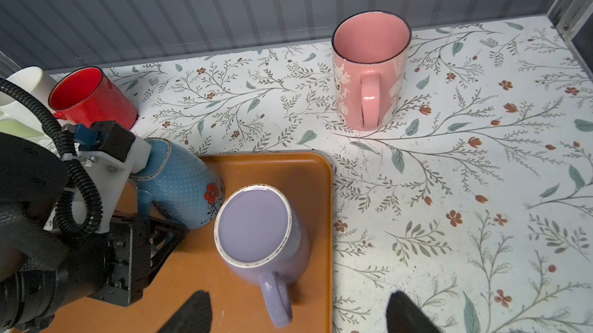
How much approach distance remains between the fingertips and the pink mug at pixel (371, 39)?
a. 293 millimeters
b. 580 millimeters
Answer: a. 293 millimeters
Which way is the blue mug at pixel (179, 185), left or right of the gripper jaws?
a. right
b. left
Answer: b. left
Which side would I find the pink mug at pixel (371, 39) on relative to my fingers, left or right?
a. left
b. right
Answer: b. right
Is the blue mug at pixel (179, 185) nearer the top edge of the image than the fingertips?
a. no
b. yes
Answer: b. yes
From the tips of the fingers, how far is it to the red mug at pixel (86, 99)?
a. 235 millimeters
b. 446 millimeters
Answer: b. 446 millimeters
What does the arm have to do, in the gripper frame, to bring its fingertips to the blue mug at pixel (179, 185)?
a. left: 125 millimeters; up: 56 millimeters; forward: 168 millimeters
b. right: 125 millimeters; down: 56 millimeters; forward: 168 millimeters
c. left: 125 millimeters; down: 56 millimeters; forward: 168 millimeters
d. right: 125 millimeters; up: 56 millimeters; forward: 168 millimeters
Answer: c. left: 125 millimeters; down: 56 millimeters; forward: 168 millimeters
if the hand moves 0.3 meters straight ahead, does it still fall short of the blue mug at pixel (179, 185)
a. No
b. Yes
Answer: a. No
